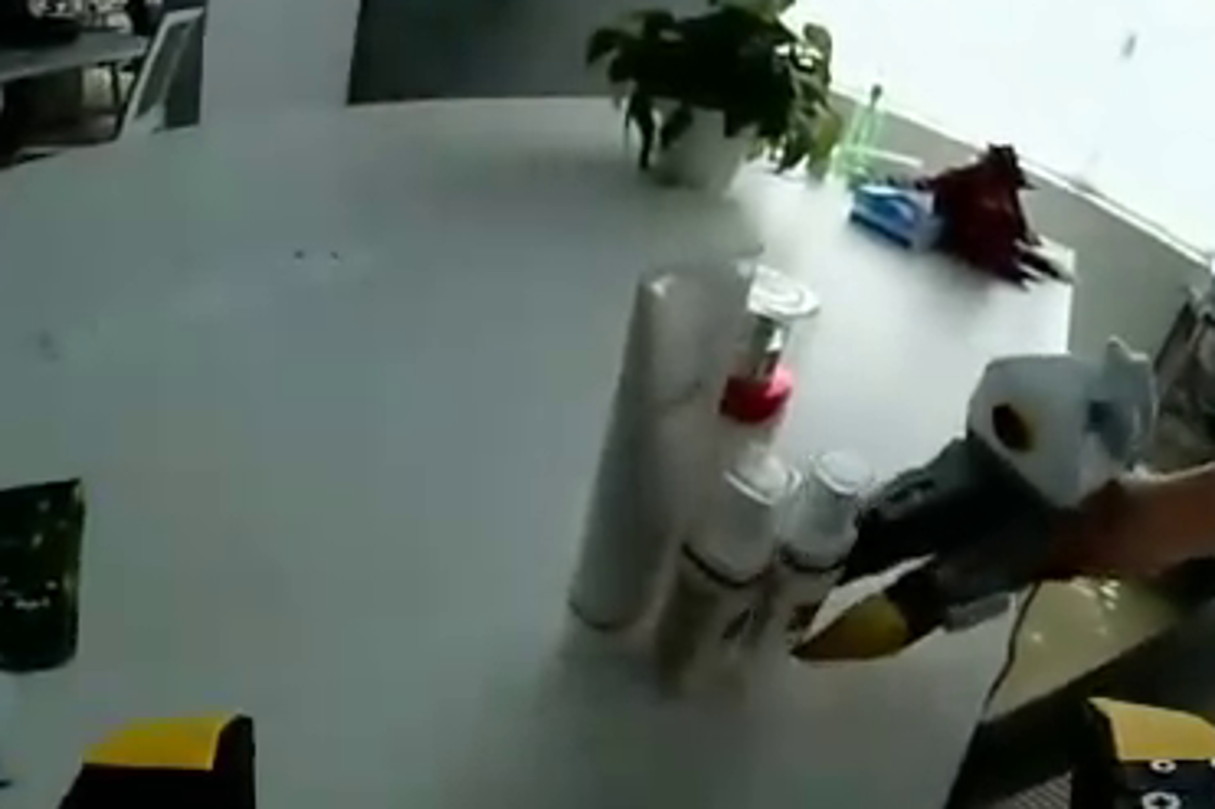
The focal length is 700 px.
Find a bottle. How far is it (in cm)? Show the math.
Location: (725, 564)
Edge pixels: (678, 557), (765, 586)
Apparent span = √((765 - 678)² + (586 - 557)²) = 92 px
True span ≈ 3.4 cm
Distance = focal length · true span / apparent span = 700 · 3.4 / 92 = 25.9 cm
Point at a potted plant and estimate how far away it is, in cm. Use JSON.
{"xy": [731, 60], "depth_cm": 88.1}
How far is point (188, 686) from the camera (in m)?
0.220
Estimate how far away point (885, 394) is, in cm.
58.5
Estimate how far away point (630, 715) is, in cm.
27.5
